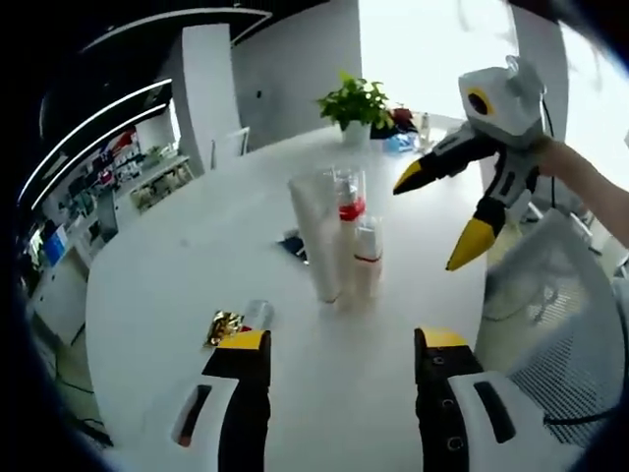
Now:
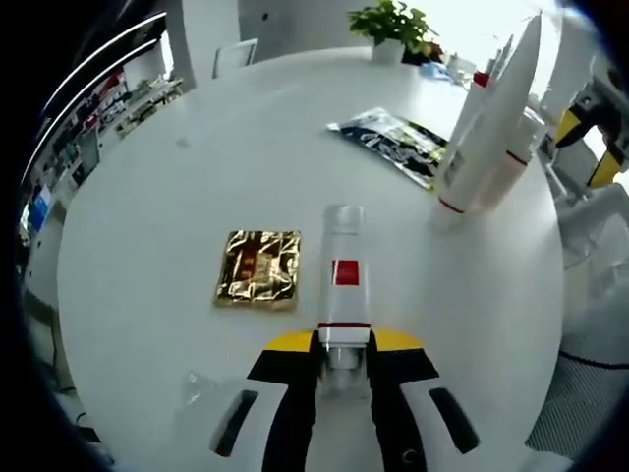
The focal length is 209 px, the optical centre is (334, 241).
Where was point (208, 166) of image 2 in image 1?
[204, 267]
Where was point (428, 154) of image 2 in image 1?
hidden
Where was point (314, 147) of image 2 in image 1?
[266, 257]
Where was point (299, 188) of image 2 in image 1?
[252, 288]
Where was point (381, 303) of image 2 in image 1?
[282, 353]
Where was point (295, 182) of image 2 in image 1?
[250, 284]
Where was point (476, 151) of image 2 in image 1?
[314, 271]
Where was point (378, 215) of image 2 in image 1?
[291, 305]
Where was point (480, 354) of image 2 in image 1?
[346, 391]
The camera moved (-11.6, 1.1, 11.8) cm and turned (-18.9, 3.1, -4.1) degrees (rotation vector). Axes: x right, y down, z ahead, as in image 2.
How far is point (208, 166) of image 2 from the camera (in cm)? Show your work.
Match in image 1: (204, 267)
Lens distortion: too large to triangulate
Estimated depth ≈ 21.3 cm
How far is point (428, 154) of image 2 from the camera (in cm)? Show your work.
Match in image 1: hidden, so can't triangulate
Estimated depth ≈ 22.0 cm
